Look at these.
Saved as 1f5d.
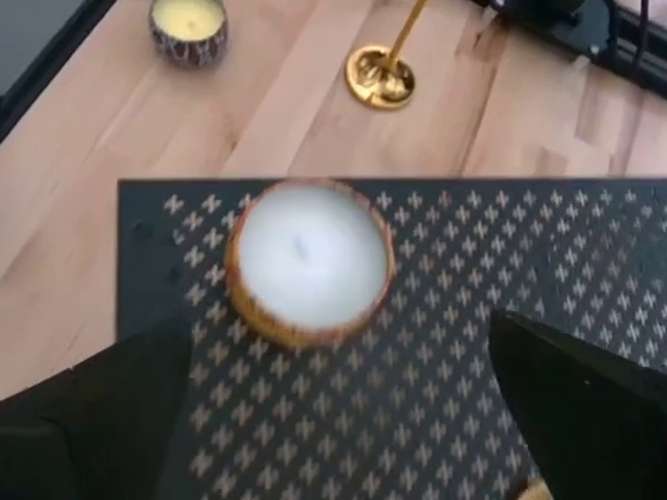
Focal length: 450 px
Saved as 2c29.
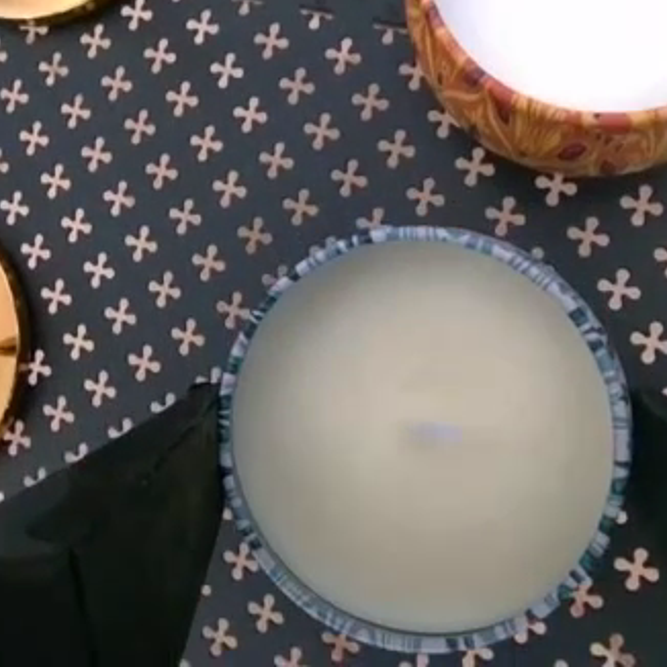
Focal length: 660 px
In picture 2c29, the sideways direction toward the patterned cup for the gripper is right.
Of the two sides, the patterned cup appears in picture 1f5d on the left.
